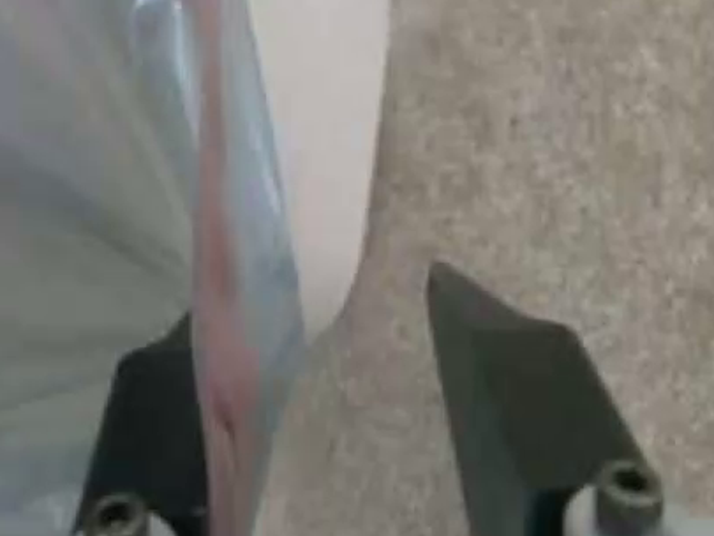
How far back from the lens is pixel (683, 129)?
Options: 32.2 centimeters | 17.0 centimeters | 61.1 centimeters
32.2 centimeters

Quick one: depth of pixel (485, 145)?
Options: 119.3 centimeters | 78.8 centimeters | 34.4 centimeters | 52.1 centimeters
34.4 centimeters

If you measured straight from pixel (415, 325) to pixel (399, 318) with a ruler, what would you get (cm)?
0.7 centimeters

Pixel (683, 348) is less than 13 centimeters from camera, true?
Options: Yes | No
No

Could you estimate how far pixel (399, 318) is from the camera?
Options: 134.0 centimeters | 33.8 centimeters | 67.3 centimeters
33.8 centimeters

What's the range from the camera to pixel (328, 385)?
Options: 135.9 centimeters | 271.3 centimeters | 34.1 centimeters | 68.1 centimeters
34.1 centimeters

